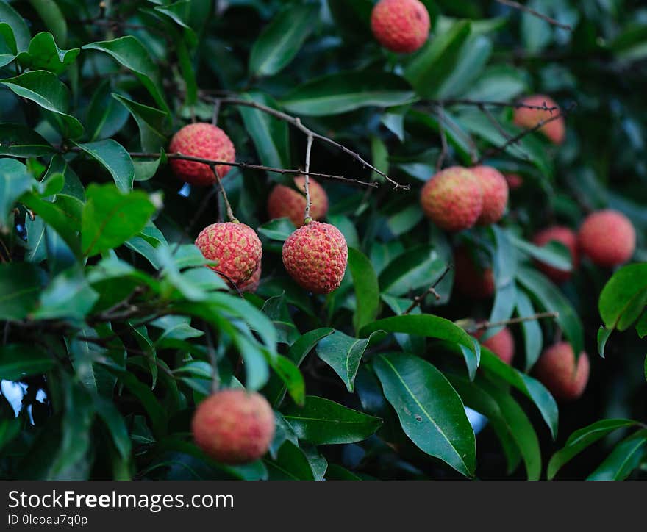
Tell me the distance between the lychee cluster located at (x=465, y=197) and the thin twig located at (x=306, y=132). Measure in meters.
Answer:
That's roughly 0.124 m.
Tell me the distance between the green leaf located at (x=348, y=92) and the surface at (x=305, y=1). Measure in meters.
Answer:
That's roughly 0.072 m.
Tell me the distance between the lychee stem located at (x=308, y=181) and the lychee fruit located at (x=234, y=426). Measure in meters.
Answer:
That's roughly 0.165 m.
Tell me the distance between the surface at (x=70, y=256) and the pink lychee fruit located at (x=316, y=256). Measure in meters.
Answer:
That's roughly 0.117 m.
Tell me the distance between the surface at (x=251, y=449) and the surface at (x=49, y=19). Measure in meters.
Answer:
That's roughly 0.297 m.
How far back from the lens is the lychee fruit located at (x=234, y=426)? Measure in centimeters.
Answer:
The depth is 44.2 cm.
